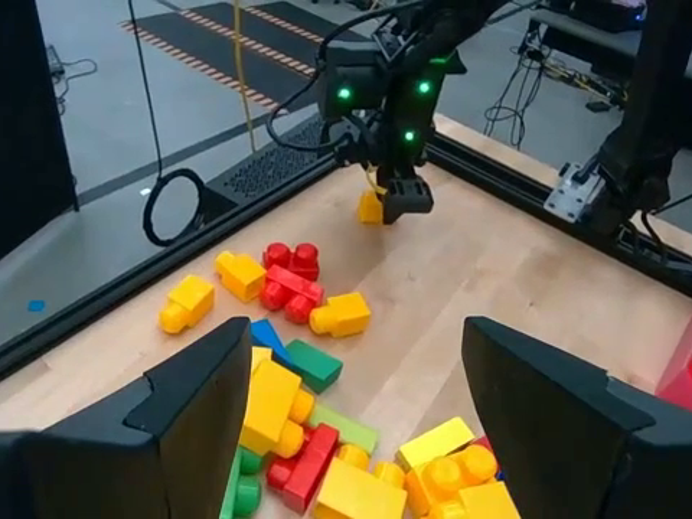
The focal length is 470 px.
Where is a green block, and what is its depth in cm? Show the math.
Location: (316, 366)
Edges: (290, 355), (335, 380)
Span in the image = √((335 - 290)² + (380 - 355)²) = 51 px
Actual span ≈ 4.9 cm
Depth = focal length × actual span / span in the image = 470 × 4.9 / 51 = 45.2 cm
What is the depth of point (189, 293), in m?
0.46
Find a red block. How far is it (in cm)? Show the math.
Location: (290, 293)
Edges: (266, 283), (315, 308)
Span in the image = √((315 - 266)² + (308 - 283)²) = 55 px
Actual span ≈ 5.8 cm
Depth = focal length × actual span / span in the image = 470 × 5.8 / 55 = 49.6 cm
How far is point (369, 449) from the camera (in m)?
0.40
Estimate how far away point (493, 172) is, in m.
0.77
